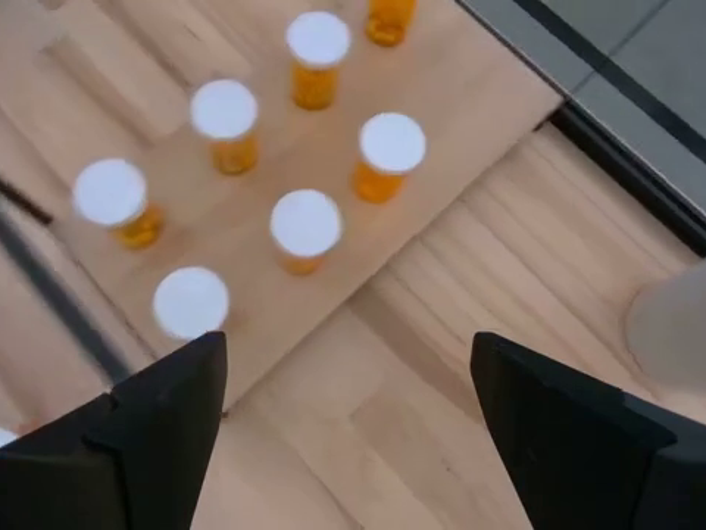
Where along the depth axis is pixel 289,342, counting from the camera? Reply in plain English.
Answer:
The distance between the camera and pixel 289,342 comes out to 35.3 cm.
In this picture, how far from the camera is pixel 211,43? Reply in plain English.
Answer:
The camera depth at pixel 211,43 is 46.0 cm.
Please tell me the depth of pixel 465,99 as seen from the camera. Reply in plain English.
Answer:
From where the picture was taken, pixel 465,99 is about 43.1 cm away.
